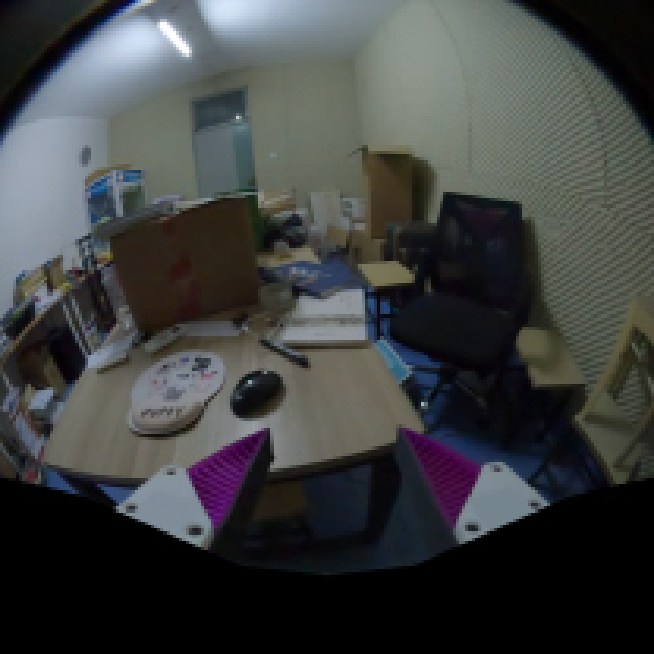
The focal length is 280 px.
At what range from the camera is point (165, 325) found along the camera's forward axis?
2.397ft

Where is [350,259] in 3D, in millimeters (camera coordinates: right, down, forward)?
(260, -745, 2965)

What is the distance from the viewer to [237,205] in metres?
0.649

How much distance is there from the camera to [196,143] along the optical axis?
2999mm

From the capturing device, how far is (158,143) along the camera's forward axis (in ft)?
9.277

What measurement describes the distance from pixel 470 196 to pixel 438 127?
93.1 cm

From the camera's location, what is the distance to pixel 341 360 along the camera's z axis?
0.525m

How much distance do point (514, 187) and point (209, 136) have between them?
3.901 metres

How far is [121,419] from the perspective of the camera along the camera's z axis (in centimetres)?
40.4

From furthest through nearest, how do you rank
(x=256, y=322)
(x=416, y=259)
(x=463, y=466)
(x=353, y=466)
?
1. (x=416, y=259)
2. (x=256, y=322)
3. (x=353, y=466)
4. (x=463, y=466)

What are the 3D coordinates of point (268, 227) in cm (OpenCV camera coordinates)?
(-29.7, -50.5, 132.2)

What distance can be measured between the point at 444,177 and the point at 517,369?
4.795 feet

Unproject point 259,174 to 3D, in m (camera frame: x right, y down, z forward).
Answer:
(-0.961, -2.167, 3.400)

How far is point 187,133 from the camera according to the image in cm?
288.7

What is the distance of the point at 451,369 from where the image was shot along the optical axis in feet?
4.162

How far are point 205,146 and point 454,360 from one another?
13.557 feet

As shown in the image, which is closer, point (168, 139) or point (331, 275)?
point (331, 275)

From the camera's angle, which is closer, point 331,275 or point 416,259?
point 331,275

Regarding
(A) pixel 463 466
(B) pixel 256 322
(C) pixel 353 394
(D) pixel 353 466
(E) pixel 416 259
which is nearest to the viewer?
(A) pixel 463 466

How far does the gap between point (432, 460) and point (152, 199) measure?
4.632m

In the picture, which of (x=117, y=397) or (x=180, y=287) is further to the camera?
(x=180, y=287)

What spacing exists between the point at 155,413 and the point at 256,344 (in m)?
0.274

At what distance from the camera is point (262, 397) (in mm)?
435
